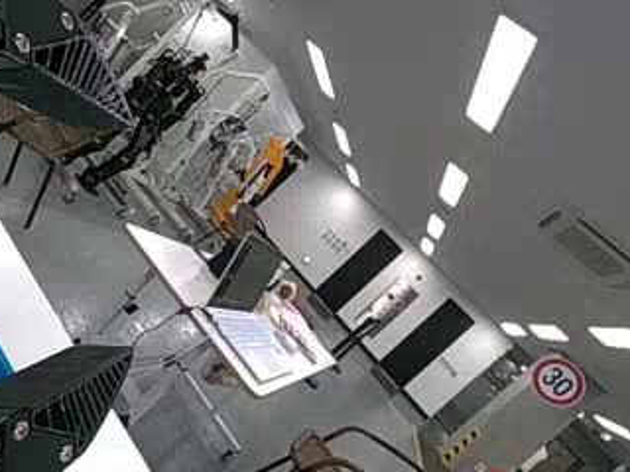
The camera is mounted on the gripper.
Point (335, 246) is at a depth of 7.86m.
The estimated depth of point (449, 392) from the camera is 7.98m.
In the real scene, point (625, 130) and point (62, 132) are separated by 3.06m, point to point.
The photo places point (625, 130) at a depth of 2.59m.
Point (62, 132) lies at roughly 1.94m from the camera.
As the crow flies, point (62, 231) to point (215, 329) is 1.82m.
The difference in camera distance, point (627, 244) minus point (62, 231), is 1.07m.
Point (215, 329) is at a depth of 1.07m.
